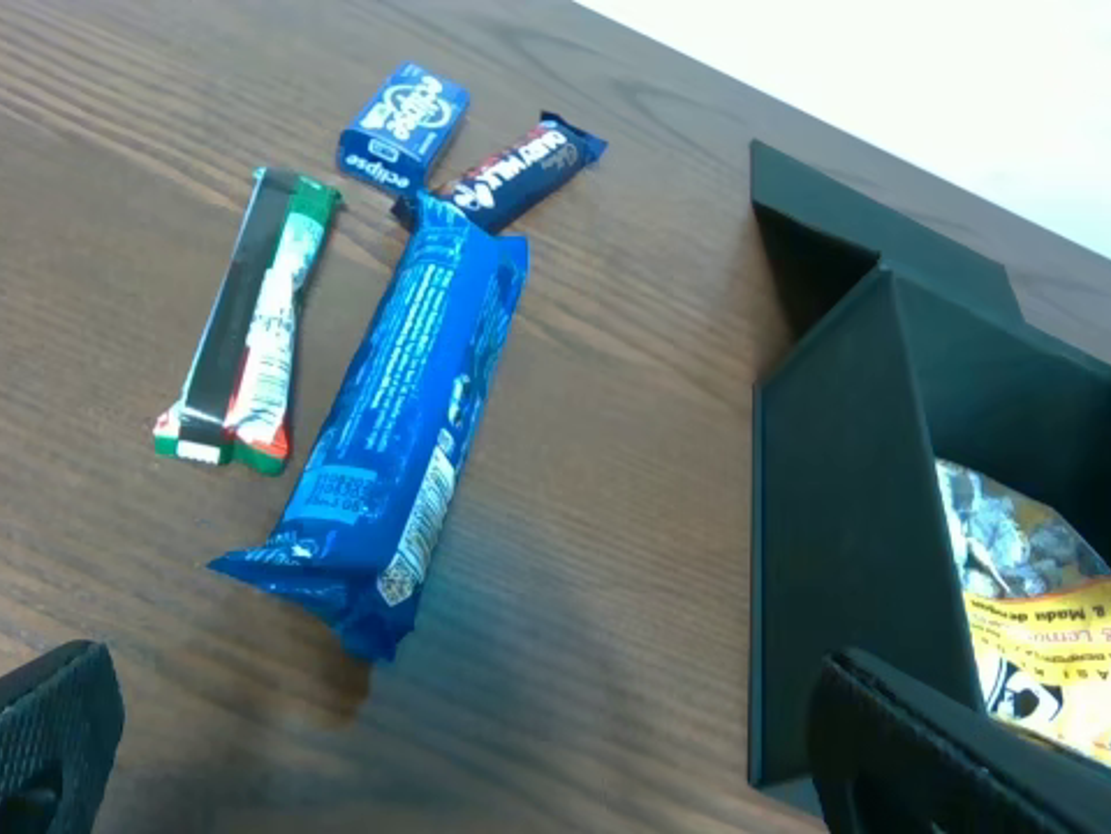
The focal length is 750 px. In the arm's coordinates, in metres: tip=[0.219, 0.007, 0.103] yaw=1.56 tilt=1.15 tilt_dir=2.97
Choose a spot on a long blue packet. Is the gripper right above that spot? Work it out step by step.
Long blue packet: pixel (341, 559)
Going straight down, the gripper lands: below the image
Error right in the image ≈ -0.002 m
Error up in the image ≈ 0.056 m
Image right, in the arm's axes = (cos(yaw), sin(yaw)) = (cos(1.56), sin(1.56)) = (0.011, 1.000)
Image up, in the arm's axes = (-sin(yaw), cos(yaw)) = (-1.000, 0.011)
Move = error right × image right + error up × image up = -0.002 × (0.011, 1.000) + 0.056 × (-1.000, 0.011) = (-0.056, -0.001) m
Target = tip + move = (0.219, 0.007) + (-0.056, -0.001) = (0.163, 0.006) m
Distance to move = √((-0.056)² + (-0.001)²) = 0.056 m
Lined up (within 0.02 m)? 0.056 ≥ 0.02, so no
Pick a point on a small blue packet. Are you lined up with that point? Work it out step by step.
Small blue packet: pixel (392, 142)
Going straight down, the gripper lands: below the image
Error right in the image ≈ 0.001 m
Error up in the image ≈ 0.261 m
Image right, in the arm's axes = (cos(yaw), sin(yaw)) = (cos(1.56), sin(1.56)) = (0.011, 1.000)
Image up, in the arm's axes = (-sin(yaw), cos(yaw)) = (-1.000, 0.011)
Move = error right × image right + error up × image up = 0.001 × (0.011, 1.000) + 0.261 × (-1.000, 0.011) = (-0.261, 0.004) m
Target = tip + move = (0.219, 0.007) + (-0.261, 0.004) = (-0.042, 0.011) m
Distance to move = √((-0.261)² + 0.004²) = 0.261 m
Lined up (within 0.02 m)? 0.261 ≥ 0.02, so no
